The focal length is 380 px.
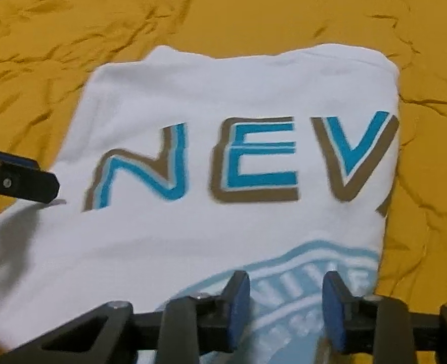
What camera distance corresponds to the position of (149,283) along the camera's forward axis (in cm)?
19.5

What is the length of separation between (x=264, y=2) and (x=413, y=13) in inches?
7.78

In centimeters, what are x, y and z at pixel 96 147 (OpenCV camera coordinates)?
(-9.9, -2.6, 28.3)

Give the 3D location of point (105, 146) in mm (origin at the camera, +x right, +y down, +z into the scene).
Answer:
(-92, -27, 283)

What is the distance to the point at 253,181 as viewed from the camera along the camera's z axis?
234 mm

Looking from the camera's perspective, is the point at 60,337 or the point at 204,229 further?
the point at 204,229

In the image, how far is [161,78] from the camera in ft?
1.086

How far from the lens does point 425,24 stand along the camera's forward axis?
1.256ft

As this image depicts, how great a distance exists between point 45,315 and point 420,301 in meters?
0.213

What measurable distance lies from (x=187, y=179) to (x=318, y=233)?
92mm

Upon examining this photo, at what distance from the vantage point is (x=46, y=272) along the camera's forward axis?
21.1 cm

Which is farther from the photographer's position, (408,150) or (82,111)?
(82,111)

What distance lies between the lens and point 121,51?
1.490 ft

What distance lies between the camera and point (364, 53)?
0.299 m

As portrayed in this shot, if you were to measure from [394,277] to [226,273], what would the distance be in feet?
0.318

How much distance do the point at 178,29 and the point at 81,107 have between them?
0.690 ft

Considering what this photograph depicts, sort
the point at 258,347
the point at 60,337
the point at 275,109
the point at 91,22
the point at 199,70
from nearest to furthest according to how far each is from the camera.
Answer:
the point at 60,337 → the point at 258,347 → the point at 275,109 → the point at 199,70 → the point at 91,22

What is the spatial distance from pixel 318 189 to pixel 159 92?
0.570 ft

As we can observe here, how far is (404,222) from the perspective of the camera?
0.720 feet

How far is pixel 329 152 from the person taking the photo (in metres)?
0.236

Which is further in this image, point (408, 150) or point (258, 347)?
point (408, 150)

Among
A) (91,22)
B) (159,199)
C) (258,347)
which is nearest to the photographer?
(258,347)

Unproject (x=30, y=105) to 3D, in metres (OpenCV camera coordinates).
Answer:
(-0.223, -0.086, 0.385)
